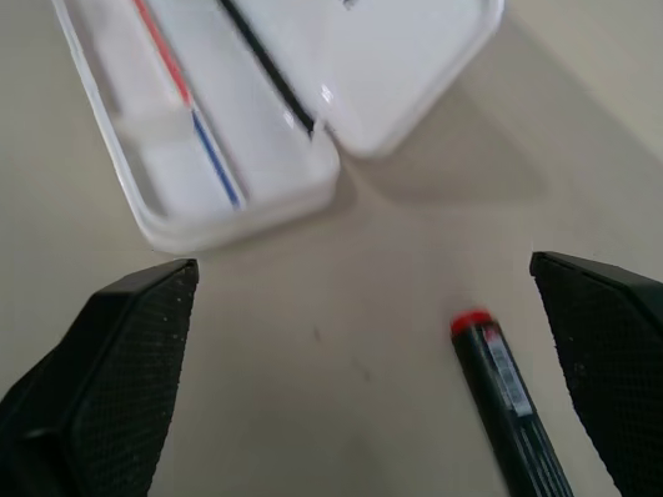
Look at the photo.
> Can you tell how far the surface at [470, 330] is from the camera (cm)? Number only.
20.1
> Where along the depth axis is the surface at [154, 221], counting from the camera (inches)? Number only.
8.2
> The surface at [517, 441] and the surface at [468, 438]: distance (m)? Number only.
0.019
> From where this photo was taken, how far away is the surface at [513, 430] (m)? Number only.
0.185
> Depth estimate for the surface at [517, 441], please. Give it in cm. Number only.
18.3
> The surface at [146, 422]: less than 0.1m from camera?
Yes
